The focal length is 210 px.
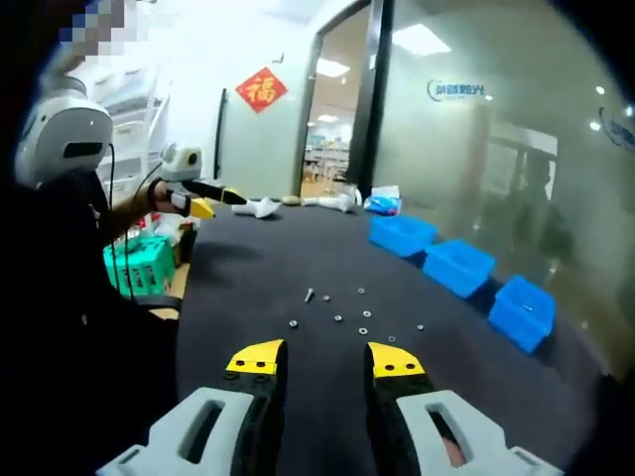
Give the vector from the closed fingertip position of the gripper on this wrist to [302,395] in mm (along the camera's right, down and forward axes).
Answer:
(-34, 78, 23)

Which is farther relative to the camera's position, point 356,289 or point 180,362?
point 356,289

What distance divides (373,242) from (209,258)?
36.1cm

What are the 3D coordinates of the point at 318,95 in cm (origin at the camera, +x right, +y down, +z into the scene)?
(-7.7, -127.4, 147.0)

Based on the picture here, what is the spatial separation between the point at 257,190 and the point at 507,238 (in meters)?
1.76

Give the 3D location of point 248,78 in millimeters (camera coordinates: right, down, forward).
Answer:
(-657, -1373, 1243)

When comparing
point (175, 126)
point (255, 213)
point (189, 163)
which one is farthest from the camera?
point (175, 126)

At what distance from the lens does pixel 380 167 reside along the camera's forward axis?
0.90 meters

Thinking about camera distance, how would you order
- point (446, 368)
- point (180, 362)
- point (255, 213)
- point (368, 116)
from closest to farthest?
point (180, 362), point (446, 368), point (255, 213), point (368, 116)

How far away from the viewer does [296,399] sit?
0.15 m

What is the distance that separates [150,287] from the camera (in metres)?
0.97

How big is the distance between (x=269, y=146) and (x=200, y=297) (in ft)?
5.41

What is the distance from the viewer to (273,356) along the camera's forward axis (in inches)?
3.32

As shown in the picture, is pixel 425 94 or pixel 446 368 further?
pixel 425 94

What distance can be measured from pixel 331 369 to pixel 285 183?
176.5cm

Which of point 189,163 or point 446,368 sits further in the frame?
point 189,163

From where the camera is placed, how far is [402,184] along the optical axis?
791 millimetres

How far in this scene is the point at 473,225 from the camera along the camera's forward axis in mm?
530

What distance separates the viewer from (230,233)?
440mm

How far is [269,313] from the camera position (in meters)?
0.24

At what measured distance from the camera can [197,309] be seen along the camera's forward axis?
219 millimetres

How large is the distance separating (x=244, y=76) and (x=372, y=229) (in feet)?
5.69

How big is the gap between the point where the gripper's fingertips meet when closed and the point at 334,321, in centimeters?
12.4

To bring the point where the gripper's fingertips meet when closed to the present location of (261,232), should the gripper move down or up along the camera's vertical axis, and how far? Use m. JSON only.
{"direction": "up", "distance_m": 0.083}

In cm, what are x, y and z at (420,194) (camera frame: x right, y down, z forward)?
(34.3, -18.5, 71.6)

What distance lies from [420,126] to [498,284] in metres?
0.61

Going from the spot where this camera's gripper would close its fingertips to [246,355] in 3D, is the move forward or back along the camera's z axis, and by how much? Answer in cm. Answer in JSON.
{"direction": "back", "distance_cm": 4.4}
